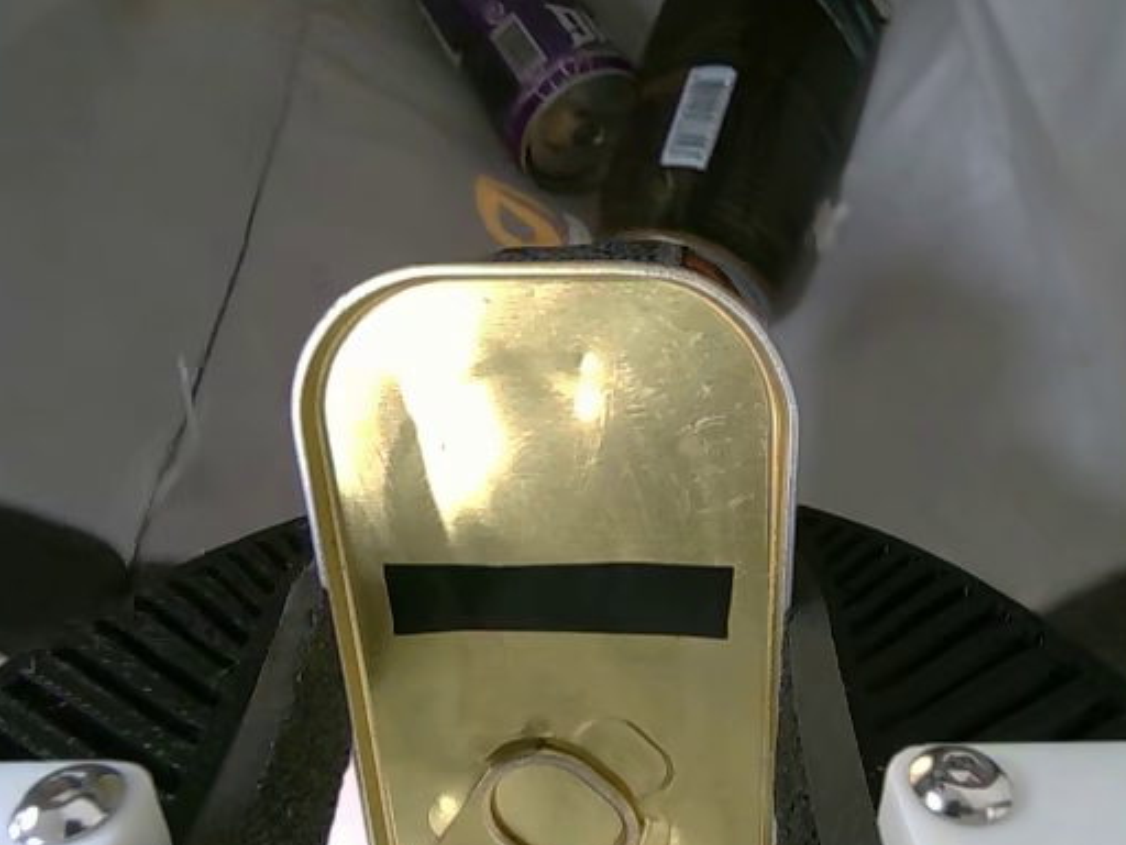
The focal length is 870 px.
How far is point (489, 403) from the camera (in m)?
0.095
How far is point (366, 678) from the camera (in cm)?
10.4
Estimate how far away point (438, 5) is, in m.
0.322
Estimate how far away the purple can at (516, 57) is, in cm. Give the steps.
Actual size ≈ 5.0 cm
Edge pixels: (473, 84), (591, 11)
Apparent size = sqrt((591 - 473)^2 + (84 - 11)^2) = 139 px
Depth = focal length * actual size / apparent size = 870 * 5.0 / 139 = 31.3 cm
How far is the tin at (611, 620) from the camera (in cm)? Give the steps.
Actual size ≈ 5.2 cm
Edge pixels: (335, 620), (781, 620)
Apparent size = 781 - 335 = 446 px
Depth = focal length * actual size / apparent size = 870 * 5.2 / 446 = 10.1 cm
